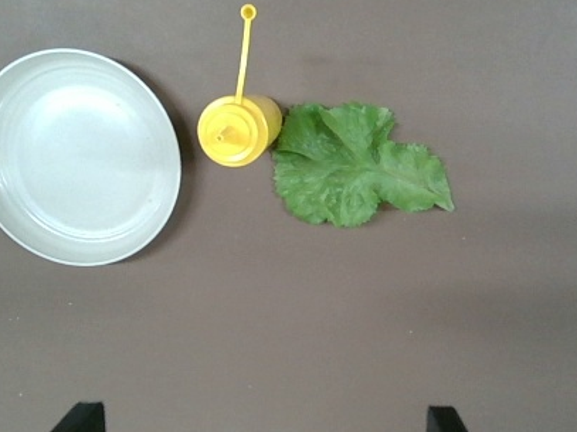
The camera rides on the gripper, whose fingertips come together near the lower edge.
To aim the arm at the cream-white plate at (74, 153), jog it 20.4 centimeters left and 8.0 centimeters up.
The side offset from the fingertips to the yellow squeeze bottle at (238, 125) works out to 3.1 centimeters left.
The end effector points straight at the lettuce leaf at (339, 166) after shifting 4.3 centimeters right and 6.8 centimeters up.
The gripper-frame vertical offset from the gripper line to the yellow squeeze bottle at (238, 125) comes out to 9.7 centimeters up.
